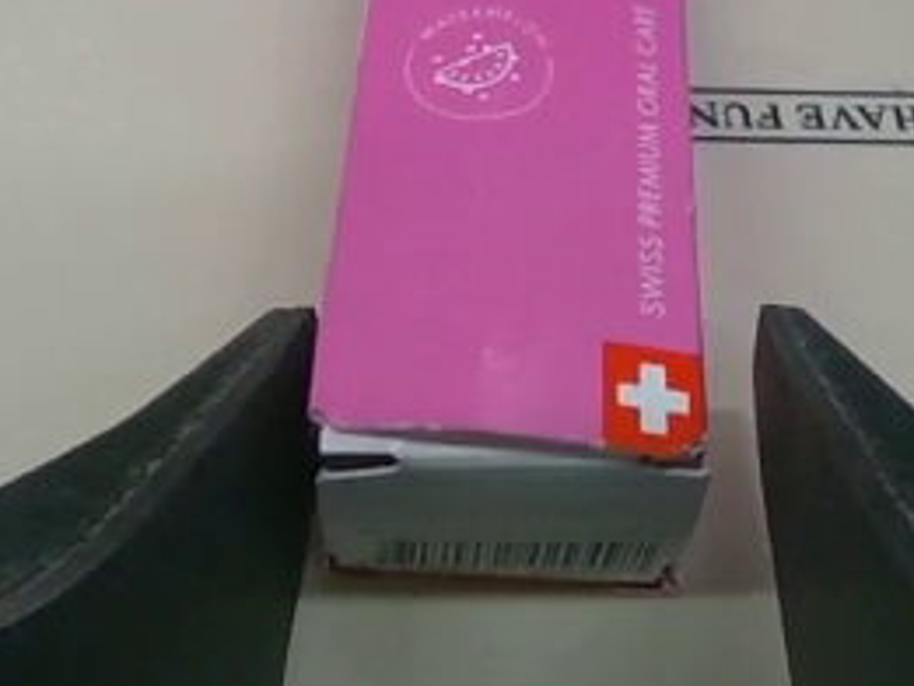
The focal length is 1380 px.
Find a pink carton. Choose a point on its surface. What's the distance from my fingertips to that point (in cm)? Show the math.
Where the fingertips would meet: pixel (534, 340), depth: about 14.9 cm
Pink carton: pixel (506, 397), depth: about 12.1 cm
Forward = object depth - fingertip depth = 12.1 - 14.9 = -2.8 cm
Right of the fingertips: about -0.1 cm
Down from the fingertips: about 0.1 cm
Distance = sqrt(forward^2 + right^2 + down^2) = sqrt((-2.8)^2 + (-0.1)^2 + 0.1^2) = 2.8 cm
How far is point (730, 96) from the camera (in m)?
0.194
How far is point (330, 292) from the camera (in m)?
0.125
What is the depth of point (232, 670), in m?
0.112
